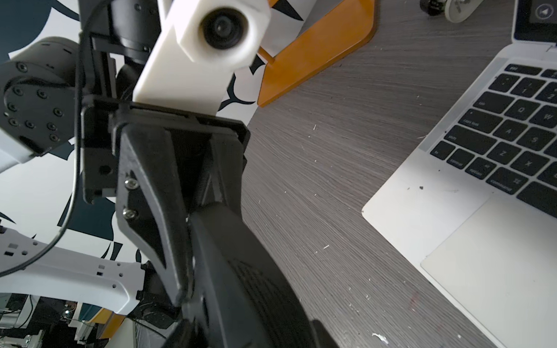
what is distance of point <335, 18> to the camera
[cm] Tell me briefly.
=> About 51.9 cm.
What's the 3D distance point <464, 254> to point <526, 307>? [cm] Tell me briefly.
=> About 4.8 cm apart.
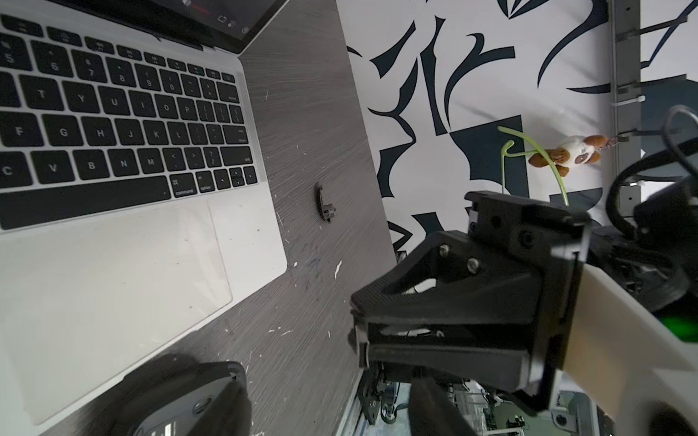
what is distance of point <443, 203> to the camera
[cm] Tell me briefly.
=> About 74.9 cm.
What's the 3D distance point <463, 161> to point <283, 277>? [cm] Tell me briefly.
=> About 51.5 cm apart.
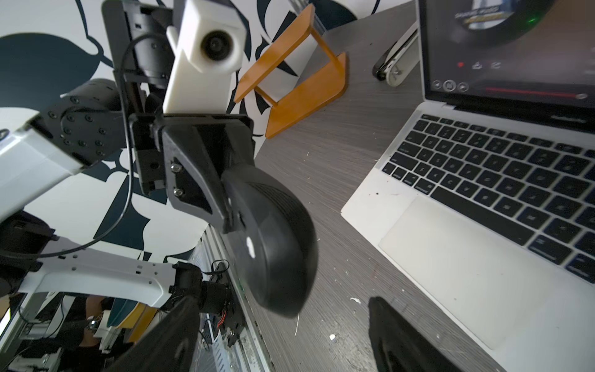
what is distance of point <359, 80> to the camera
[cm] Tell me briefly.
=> About 46.6 cm.
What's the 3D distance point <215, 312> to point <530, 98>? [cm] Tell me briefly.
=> About 60.1 cm apart.
